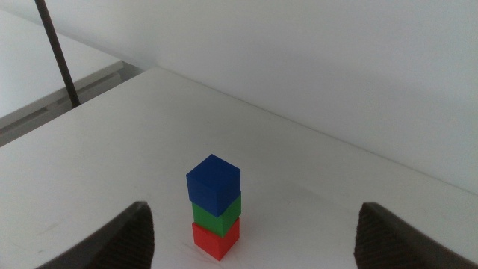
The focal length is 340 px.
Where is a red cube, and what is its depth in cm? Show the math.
Location: (216, 245)
Endpoints: (195, 242), (237, 238)
Size in the image = √((237 − 195)² + (242 − 238)²) = 42 px
Physical size ≈ 6.4 cm
Depth = focal length × physical size / size in the image = 340 × 6.4 / 42 = 51.8 cm
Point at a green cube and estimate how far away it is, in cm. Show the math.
Location: (218, 224)
Endpoints: (194, 222), (239, 215)
Size in the image = √((239 − 194)² + (222 − 215)²) = 46 px
Physical size ≈ 6.5 cm
Depth = focal length × physical size / size in the image = 340 × 6.5 / 46 = 48.0 cm
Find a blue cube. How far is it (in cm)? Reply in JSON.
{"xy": [213, 178], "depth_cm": 41.9}
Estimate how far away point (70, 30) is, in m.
1.074
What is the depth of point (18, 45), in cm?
98.9
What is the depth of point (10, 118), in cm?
75.6
